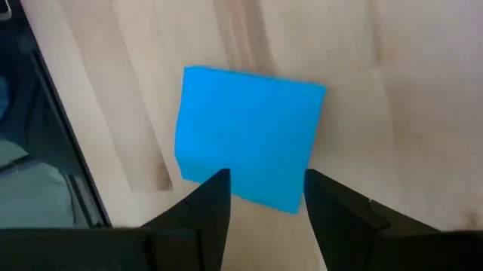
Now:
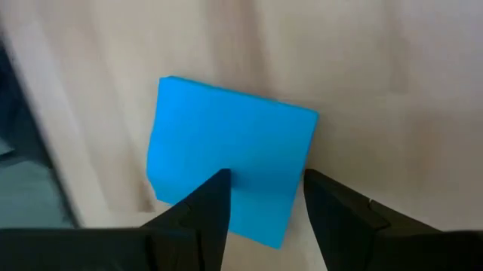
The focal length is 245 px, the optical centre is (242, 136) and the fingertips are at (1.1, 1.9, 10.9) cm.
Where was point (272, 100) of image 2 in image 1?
[284, 79]
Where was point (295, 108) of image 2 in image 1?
[304, 85]
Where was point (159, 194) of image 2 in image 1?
[184, 173]
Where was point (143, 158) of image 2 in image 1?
[168, 141]
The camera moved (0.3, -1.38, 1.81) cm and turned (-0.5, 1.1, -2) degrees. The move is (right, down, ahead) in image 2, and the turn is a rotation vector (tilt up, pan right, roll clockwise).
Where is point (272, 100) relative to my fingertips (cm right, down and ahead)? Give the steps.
In image 1: (284, 79)
Lens distortion: small
Without the rotation = (284, 79) rotated by (0.5, -1.1, 2) degrees = (281, 78)
Parallax in y = 78 - 100 = -22 px
Pixels from centre = 78 - 136 = -58 px
Depth = (focal length * move down - pixels from centre * move ahead) / parallax = (245 * (-1.38) - (-58) * 1.81) / (-22) = (-338.1 - (-104.98)) / (-22) = -233.12 / (-22) = 10.6 cm
Right of the camera = (x - centre x) * depth / focal length = (272 - 242) * 10.6 / 245 = 1.3 cm
Down from the camera = (y - centre y) * depth / focal length = (100 - 136) * 10.6 / 245 = -1.6 cm
Offset = (right, down, depth) - fingertips = (1.3, -1.6, 10.6) - (1.1, 1.9, 10.9) = (0.2, -3.5, -0.3) cm
Would the fingertips close on that exact spot? no
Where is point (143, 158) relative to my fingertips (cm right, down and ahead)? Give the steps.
In image 1: (168, 141)
Lens distortion: small
Without the rotation = (168, 141) rotated by (0.5, -1.1, 2) degrees = (163, 136)
Parallax in y = 136 - 158 = -22 px
Pixels from centre = 136 - 136 = 0 px
Depth = (focal length * move down - pixels from centre * move ahead) / parallax = (245 * (-1.38) - 0 * 1.81) / (-22) = (-338.1 - 0) / (-22) = -338.1 / (-22) = 15.4 cm
Right of the camera = (x - centre x) * depth / focal length = (143 - 242) * 15.4 / 245 = -6.2 cm
Down from the camera = (y - centre y) * depth / focal length = (158 - 136) * 15.4 / 245 = 1.4 cm
Offset = (right, down, depth) - fingertips = (-6.2, 1.4, 15.4) - (1.1, 1.9, 10.9) = (-7.3, -0.5, 4.5) cm
Would the fingertips close on that exact spot? no
